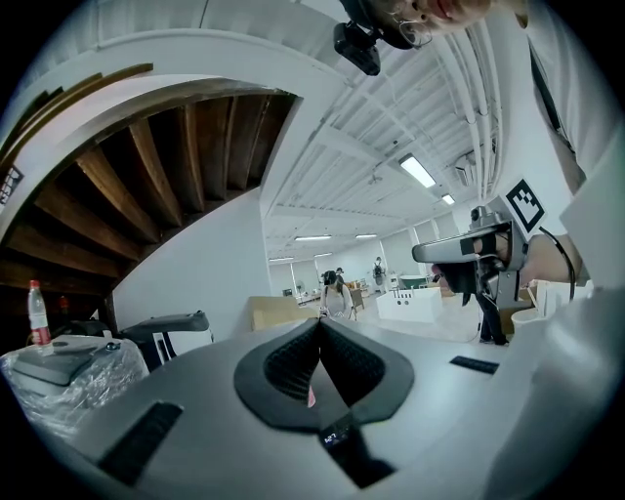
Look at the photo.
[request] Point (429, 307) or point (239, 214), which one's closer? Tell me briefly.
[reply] In the depth comparison of point (239, 214) and point (429, 307), the closer one is point (239, 214).
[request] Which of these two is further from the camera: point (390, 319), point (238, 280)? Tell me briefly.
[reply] Between point (390, 319) and point (238, 280), the one lying at greater depth is point (390, 319).
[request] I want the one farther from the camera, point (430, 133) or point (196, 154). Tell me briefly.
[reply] When point (430, 133) and point (196, 154) are compared by camera distance, the farther is point (430, 133).
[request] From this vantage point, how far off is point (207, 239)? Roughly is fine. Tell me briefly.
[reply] From the lens, point (207, 239) is about 1.3 metres away.
